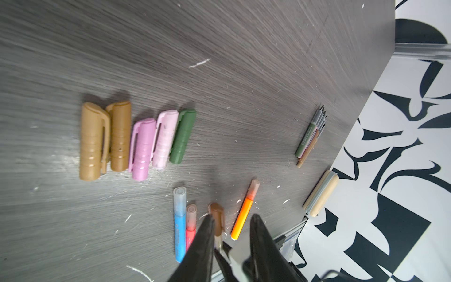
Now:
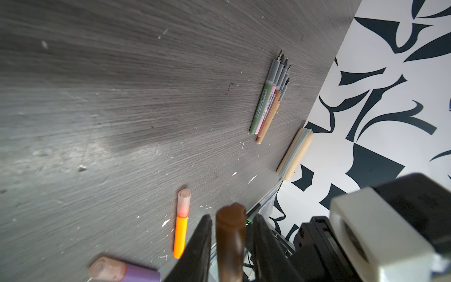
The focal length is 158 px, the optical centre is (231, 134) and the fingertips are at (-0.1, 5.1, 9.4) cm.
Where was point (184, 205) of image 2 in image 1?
[254, 189]
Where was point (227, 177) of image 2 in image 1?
[274, 186]
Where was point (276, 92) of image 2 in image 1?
[316, 131]
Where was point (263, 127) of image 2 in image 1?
[304, 153]
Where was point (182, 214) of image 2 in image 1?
[251, 197]
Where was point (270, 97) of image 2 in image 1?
[312, 133]
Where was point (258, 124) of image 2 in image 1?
[302, 150]
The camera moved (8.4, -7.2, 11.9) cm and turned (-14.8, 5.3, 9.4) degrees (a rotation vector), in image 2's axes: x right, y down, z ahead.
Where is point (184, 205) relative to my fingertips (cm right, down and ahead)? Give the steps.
Same point in image 1: (254, 189)
Lens distortion: small
Without the rotation = (254, 189) rotated by (14.8, -5.3, -9.4) degrees = (243, 143)
Parallax in y = 143 − 205 = -62 px
Pixels from centre = 143 − 134 = 9 px
Depth = (focal length × move down − pixels from centre × move ahead) ÷ parallax = (158 × (-7.2) − 9 × 11.9) ÷ (-62) = (-1137.6 − 107.1) ÷ (-62) = -1244.7 ÷ (-62) = 20.1 cm
Right of the camera ≈ -6.0 cm
Down from the camera ≈ 8.5 cm
Offset = (right, down, depth) − fingertips = (-6.0, 8.5, 20.1) − (-0.1, 5.1, 9.4) = (-5.9, 3.4, 10.7) cm
Between the fingers? no
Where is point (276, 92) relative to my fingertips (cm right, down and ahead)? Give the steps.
Same point in image 1: (316, 131)
Lens distortion: small
Without the rotation = (316, 131) rotated by (14.8, -5.3, -9.4) degrees = (297, 77)
Parallax in x = 297 − 276 = 21 px
Pixels from centre = 297 − 231 = 66 px
Depth = (focal length × move right − pixels from centre × move ahead) ÷ parallax = (158 × 8.4 − 66 × 11.9) ÷ 21 = (1327.2 − 785.4) ÷ 21 = 541.8 ÷ 21 = 25.8 cm
Right of the camera ≈ 7.4 cm
Down from the camera ≈ -6.4 cm
Offset = (right, down, depth) − fingertips = (7.4, -6.4, 25.8) − (-0.1, 5.1, 9.4) = (7.5, -11.5, 16.4) cm
Between the fingers? no
